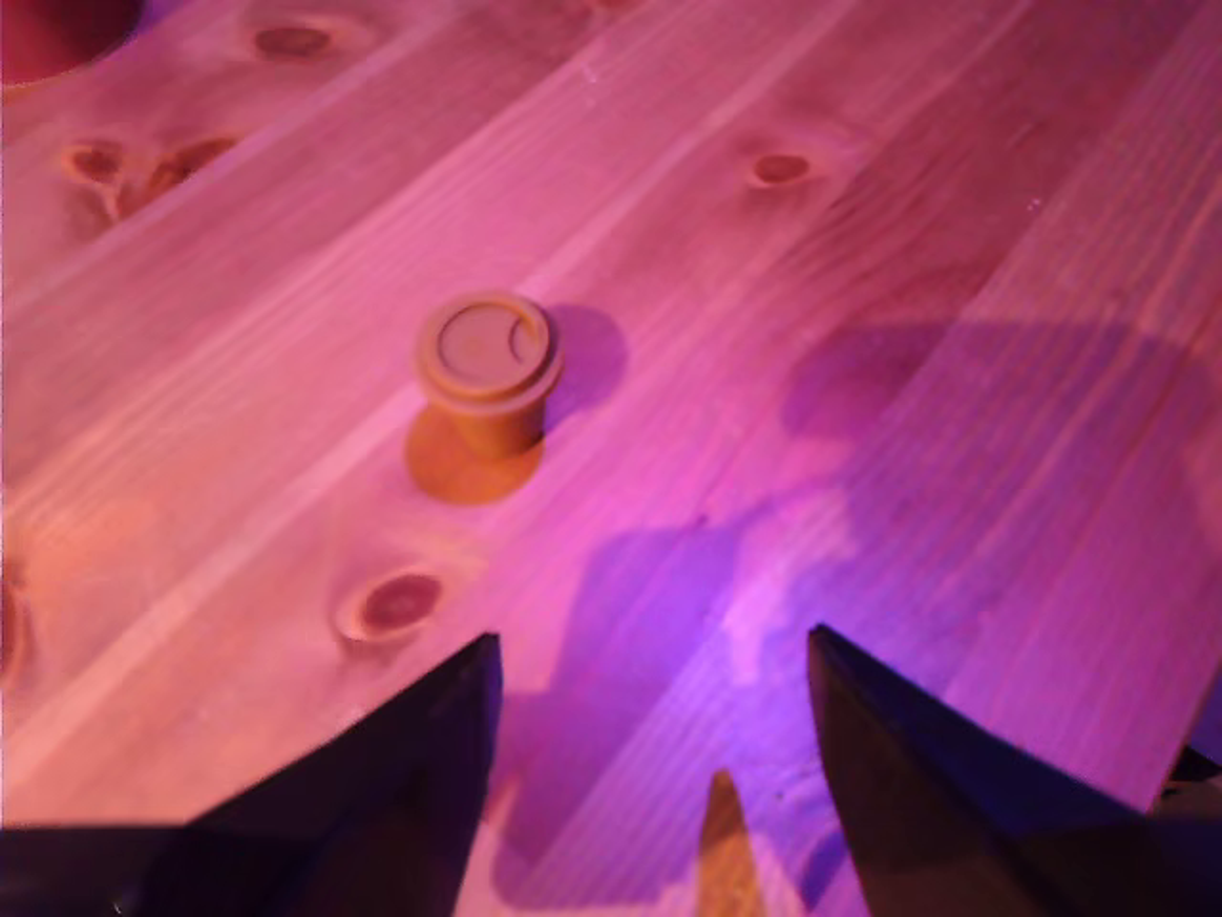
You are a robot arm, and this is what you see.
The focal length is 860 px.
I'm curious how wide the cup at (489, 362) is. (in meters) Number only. 0.028
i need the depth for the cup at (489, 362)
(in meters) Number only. 0.175
